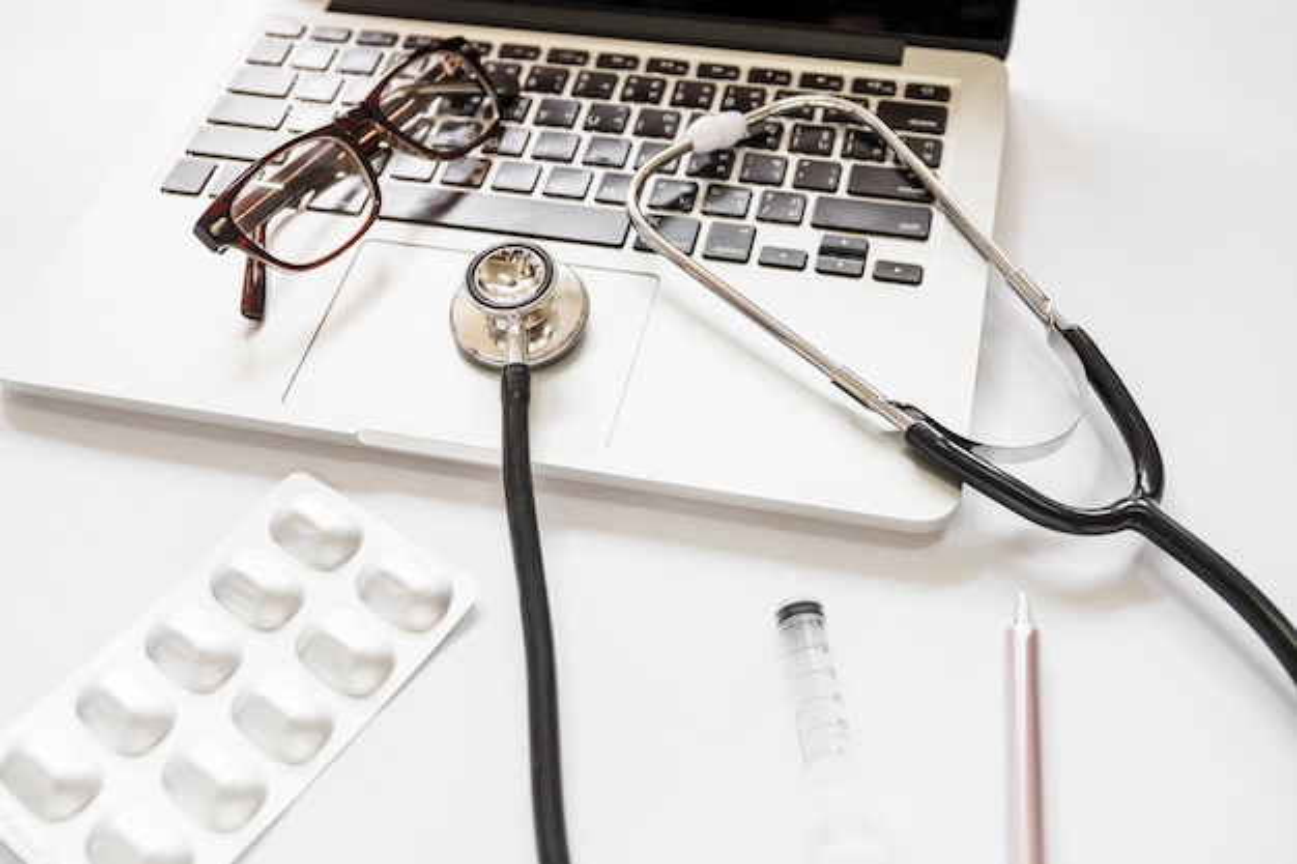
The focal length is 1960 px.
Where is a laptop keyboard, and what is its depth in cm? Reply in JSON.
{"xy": [603, 152], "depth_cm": 70.2}
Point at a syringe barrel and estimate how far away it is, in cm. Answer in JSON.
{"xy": [813, 680], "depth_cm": 57.7}
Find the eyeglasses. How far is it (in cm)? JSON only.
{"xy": [347, 166], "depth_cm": 70.1}
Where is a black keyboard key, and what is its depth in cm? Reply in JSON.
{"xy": [506, 214], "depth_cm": 69.0}
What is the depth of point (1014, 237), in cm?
68.5
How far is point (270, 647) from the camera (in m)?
0.596
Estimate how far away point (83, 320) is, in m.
0.672
